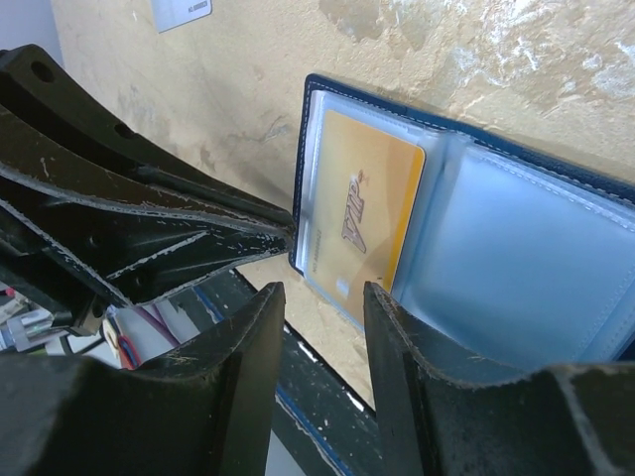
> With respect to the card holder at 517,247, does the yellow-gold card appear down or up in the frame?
up
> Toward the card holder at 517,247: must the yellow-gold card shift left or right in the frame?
right
